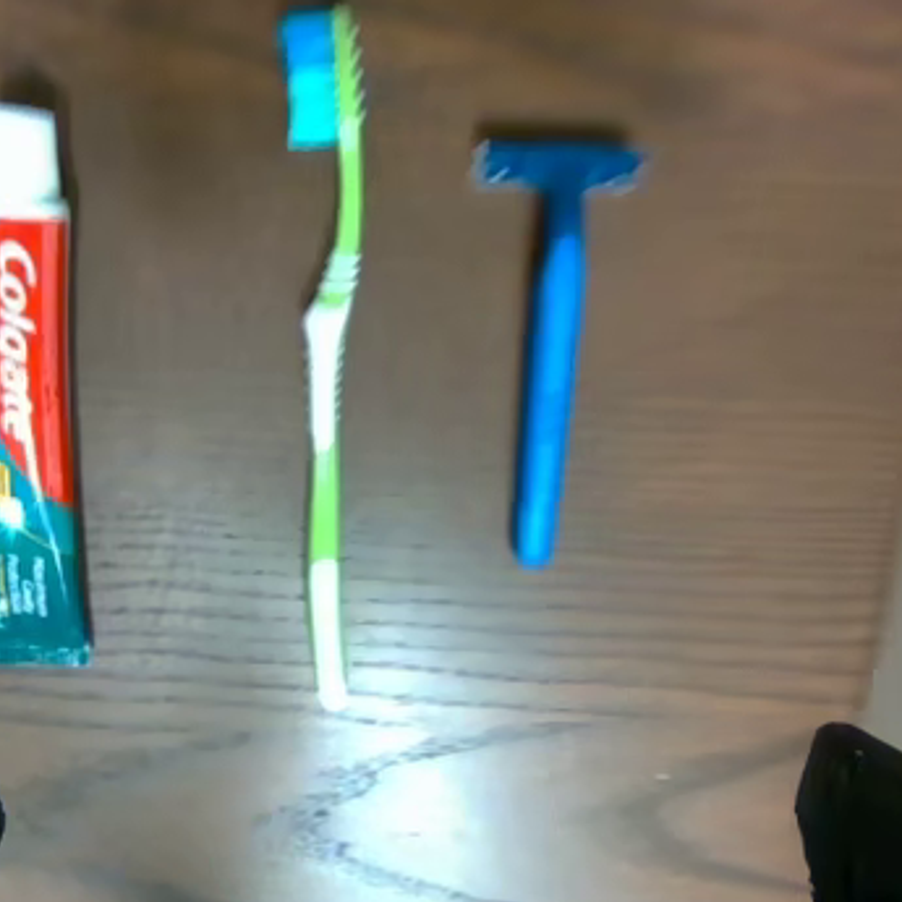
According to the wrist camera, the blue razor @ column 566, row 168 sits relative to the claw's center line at 0.047 m up.
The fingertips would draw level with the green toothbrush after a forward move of 0.151 m.
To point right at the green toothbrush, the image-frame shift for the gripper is up.
